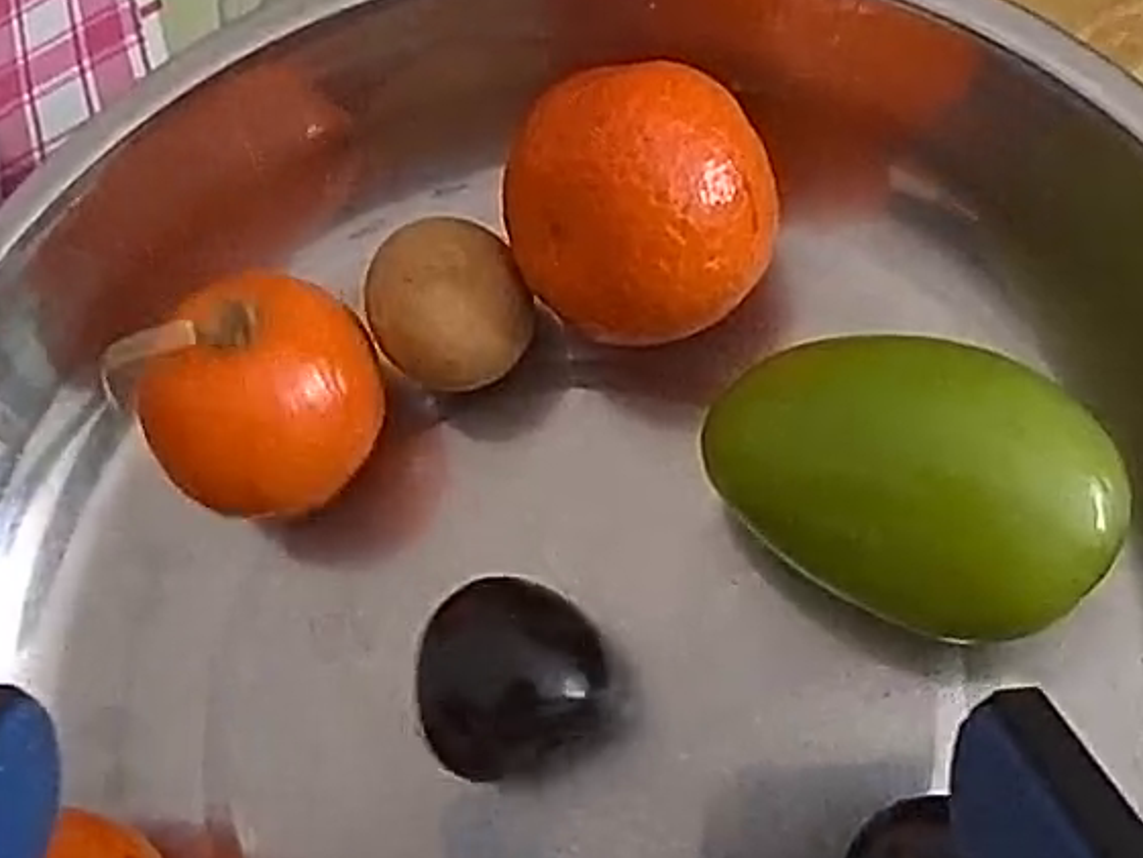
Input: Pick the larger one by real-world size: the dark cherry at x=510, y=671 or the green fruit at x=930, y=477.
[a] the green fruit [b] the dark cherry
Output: a
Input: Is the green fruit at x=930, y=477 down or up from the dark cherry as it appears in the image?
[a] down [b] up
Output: b
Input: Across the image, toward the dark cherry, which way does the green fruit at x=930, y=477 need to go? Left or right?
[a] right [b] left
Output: b
